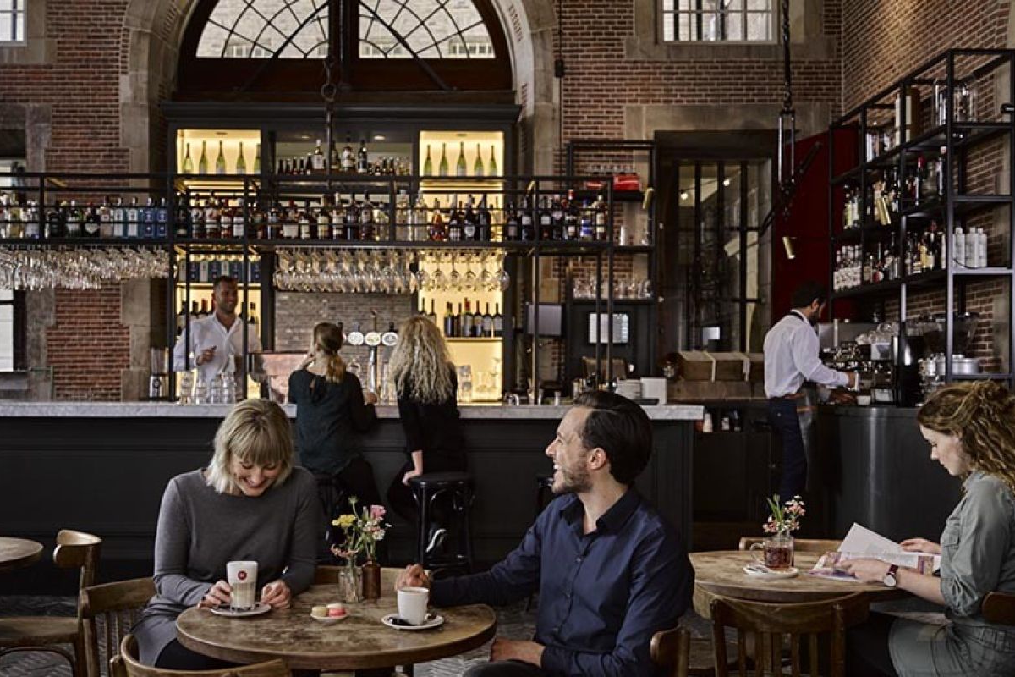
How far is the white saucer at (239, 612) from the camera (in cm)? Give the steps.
Endpoints: (210, 612), (271, 607)
Physical size ≈ 16.3 cm
Size in the image = √((271 - 210)² + (612 - 607)²) = 61 px
Focal length ≈ 1270 px
Distance from the camera = focal length × physical size / size in the image = 1270 × 16.3 / 61 = 339.4 cm
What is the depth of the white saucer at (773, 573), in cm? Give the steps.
Endpoints: (743, 568), (798, 575)
Physical size ≈ 18.3 cm
Size in the image = √((798 - 743)² + (575 - 568)²) = 55 px
Distance from the camera = focal length × physical size / size in the image = 1270 × 18.3 / 55 = 422.6 cm
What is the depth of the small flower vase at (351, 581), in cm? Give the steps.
Endpoints: (348, 564), (351, 603)
Physical size ≈ 11.0 cm
Size in the image = √((351 - 348)² + (603 - 564)²) = 39 px
Distance from the camera = focal length × physical size / size in the image = 1270 × 11.0 / 39 = 358.2 cm
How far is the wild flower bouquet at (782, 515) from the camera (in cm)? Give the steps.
Endpoints: (767, 515), (805, 515)
Physical size ≈ 13.2 cm
Size in the image = 805 - 767 = 38 px
Distance from the camera = focal length × physical size / size in the image = 1270 × 13.2 / 38 = 441.2 cm
